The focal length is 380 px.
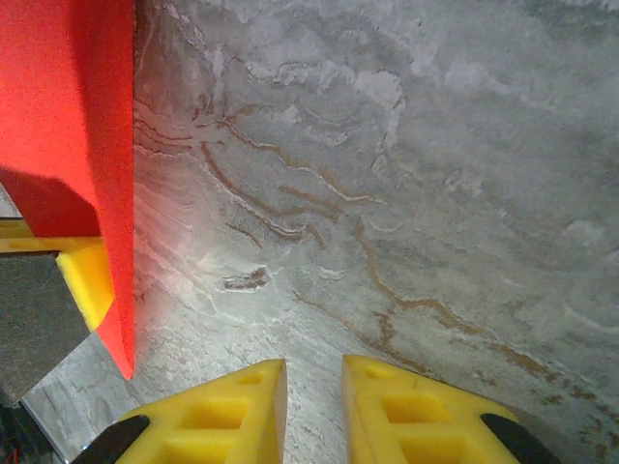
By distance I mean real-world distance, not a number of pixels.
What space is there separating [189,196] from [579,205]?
0.120 metres

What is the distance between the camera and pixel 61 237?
169mm

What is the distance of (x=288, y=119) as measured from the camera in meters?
0.106

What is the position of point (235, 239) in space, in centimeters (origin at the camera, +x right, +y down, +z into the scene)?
(-2.5, 0.2, 12.8)

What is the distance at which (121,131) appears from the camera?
0.517 ft

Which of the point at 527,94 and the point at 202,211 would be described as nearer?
the point at 527,94

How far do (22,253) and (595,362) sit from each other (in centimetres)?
16.4

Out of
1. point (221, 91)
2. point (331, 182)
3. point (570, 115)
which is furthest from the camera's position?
point (221, 91)

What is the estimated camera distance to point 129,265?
0.568 ft

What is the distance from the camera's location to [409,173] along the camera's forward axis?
3.36 inches

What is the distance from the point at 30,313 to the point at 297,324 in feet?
0.314

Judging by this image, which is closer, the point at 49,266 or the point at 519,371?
the point at 519,371

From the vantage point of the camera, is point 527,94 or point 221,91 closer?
point 527,94

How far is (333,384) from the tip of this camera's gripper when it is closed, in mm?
19

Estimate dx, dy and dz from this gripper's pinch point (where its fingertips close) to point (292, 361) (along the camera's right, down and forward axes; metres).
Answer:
(-0.007, 0.005, 0.026)

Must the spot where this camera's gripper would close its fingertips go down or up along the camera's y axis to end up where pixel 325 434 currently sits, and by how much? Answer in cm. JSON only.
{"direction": "down", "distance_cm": 2.6}

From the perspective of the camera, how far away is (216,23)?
119 mm

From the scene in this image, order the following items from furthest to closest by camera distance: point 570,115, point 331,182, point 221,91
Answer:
point 221,91 > point 331,182 > point 570,115

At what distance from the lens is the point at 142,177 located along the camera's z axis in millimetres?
162

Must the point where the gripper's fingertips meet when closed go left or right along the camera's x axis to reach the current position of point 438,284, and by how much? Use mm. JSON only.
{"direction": "right", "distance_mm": 28}

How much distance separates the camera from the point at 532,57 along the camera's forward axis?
0.067m

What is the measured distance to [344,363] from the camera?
0.284 ft

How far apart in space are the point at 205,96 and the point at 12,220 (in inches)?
4.65

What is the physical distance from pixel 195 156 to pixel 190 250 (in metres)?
0.037

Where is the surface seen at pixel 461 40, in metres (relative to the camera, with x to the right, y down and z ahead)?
(0.030, -0.038, 0.074)

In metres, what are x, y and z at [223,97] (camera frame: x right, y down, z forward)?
(-0.028, -0.044, 0.121)

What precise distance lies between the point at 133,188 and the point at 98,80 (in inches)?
1.78
